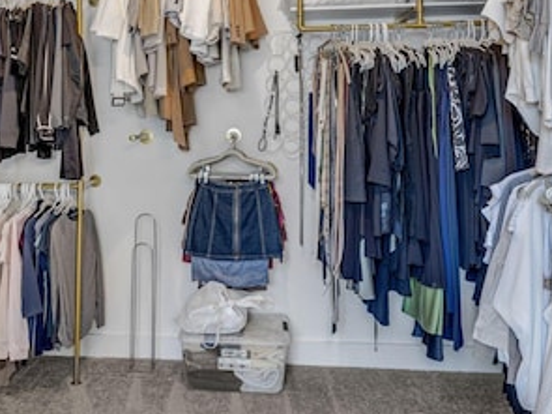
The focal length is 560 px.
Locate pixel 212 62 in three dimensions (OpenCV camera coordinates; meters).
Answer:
(-0.33, -0.73, 2.73)

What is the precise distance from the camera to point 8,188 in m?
2.80

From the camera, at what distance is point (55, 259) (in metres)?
2.62

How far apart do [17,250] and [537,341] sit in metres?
2.13

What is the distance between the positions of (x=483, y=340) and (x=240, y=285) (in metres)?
1.11

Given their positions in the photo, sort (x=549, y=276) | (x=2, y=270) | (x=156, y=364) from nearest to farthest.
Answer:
(x=549, y=276), (x=2, y=270), (x=156, y=364)

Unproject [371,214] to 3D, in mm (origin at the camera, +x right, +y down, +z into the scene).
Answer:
(410, 21, 2596)

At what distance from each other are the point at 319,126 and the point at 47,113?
4.22 ft

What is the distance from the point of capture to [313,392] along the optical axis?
2860 millimetres

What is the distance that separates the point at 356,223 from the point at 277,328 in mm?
725

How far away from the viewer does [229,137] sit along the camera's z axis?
9.80ft

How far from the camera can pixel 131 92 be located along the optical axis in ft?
8.64

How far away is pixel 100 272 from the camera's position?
2949 mm

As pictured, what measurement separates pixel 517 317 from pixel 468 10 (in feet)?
4.97

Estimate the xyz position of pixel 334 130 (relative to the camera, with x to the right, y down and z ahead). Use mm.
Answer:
(256, -365, 2622)

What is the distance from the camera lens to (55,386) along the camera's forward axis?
2745mm

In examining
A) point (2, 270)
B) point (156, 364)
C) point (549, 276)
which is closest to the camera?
point (549, 276)

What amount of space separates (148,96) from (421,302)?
1610 mm

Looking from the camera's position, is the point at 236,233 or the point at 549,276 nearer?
the point at 549,276

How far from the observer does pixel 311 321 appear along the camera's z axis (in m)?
3.17

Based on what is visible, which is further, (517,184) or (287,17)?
(287,17)

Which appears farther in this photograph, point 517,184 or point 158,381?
point 158,381

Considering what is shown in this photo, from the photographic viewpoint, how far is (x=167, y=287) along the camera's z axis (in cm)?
314
